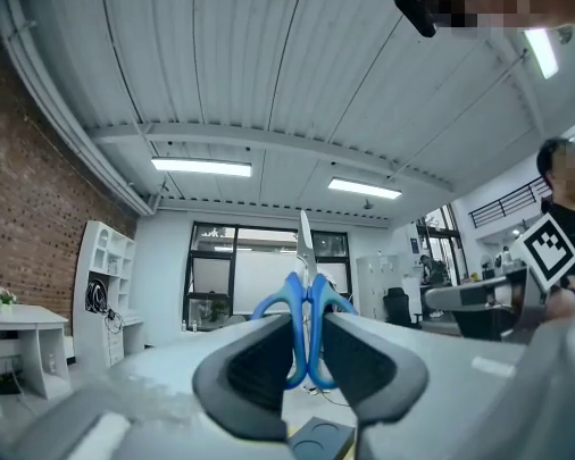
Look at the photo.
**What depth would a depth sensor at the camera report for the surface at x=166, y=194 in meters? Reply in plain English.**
In camera coordinates, the surface at x=166, y=194 has a depth of 2.92m.

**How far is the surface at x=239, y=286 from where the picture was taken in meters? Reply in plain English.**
In camera coordinates, the surface at x=239, y=286 has a depth of 3.16m.

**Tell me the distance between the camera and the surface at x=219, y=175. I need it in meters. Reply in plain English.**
The camera sees the surface at x=219, y=175 at a depth of 2.46m.

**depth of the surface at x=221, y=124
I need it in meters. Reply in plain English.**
Seen from the camera, the surface at x=221, y=124 lies at a depth of 1.61m.

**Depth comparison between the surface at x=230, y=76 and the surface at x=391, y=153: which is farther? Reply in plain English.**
Between the surface at x=230, y=76 and the surface at x=391, y=153, the greater distance from the camera belongs to the surface at x=391, y=153.

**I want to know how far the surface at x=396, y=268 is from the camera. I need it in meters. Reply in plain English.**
The camera's distance to the surface at x=396, y=268 comes out to 3.12m.

